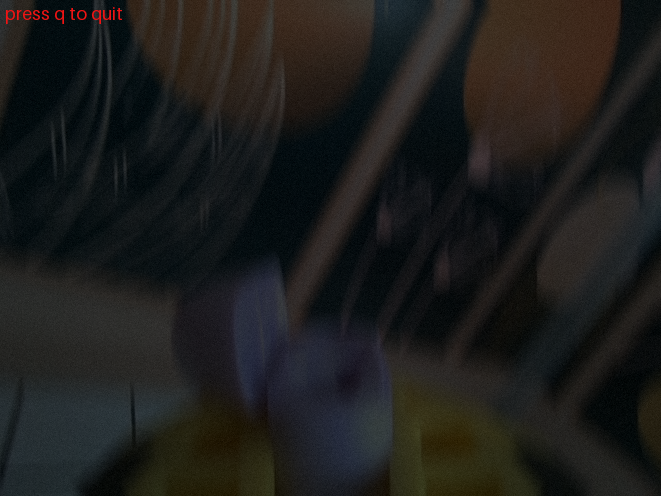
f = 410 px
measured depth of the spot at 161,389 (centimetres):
47.3
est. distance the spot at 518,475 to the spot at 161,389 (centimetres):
49.0
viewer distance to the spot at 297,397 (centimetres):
6.2
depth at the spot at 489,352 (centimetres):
78.0
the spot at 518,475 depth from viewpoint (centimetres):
5.6
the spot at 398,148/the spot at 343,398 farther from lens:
spot at 398,148
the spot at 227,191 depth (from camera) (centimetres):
42.6
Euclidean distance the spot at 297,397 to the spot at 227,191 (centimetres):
38.6
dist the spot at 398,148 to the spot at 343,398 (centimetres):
45.7
